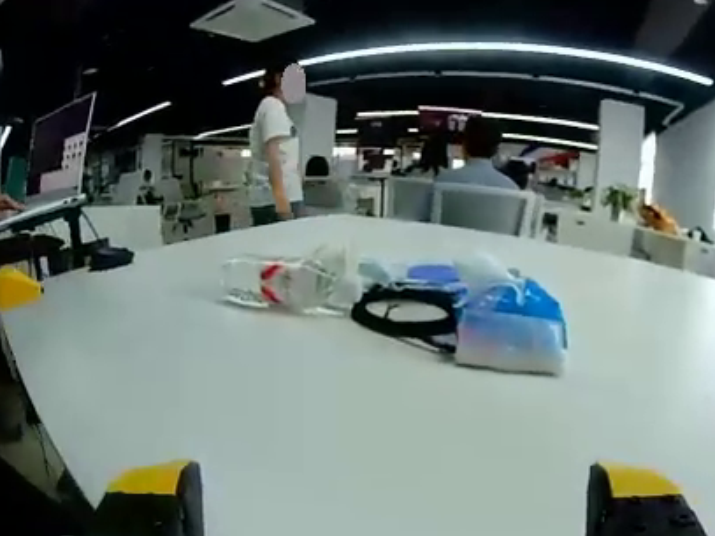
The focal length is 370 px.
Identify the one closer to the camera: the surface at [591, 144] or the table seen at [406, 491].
the table seen at [406, 491]
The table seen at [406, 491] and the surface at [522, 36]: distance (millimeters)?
about 4425 millimeters
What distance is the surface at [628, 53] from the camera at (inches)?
about 110.2 inches
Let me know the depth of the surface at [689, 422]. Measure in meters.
about 0.193 meters
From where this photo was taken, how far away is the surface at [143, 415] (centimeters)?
about 21.9 centimeters
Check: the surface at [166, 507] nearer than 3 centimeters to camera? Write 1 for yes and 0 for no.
0
